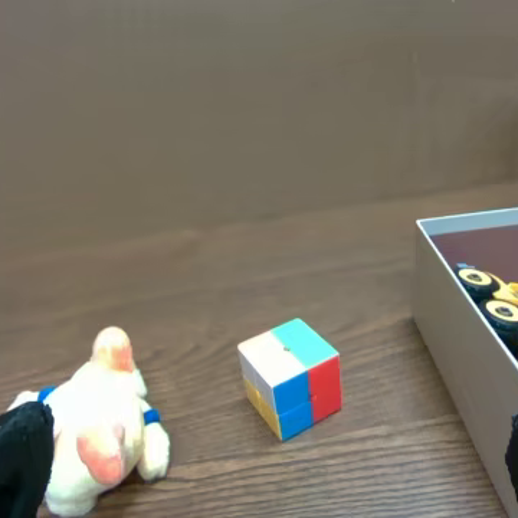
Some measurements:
For the colour-block cube, what's the left/right correction for the gripper? Measure in centimeters.
The side offset from the fingertips to the colour-block cube works out to 0.5 centimeters right.
What's the approach distance from the fingertips to the colour-block cube? Measure in centimeters.
The forward distance from the fingertips along the approach axis to the colour-block cube is 16.3 centimeters.
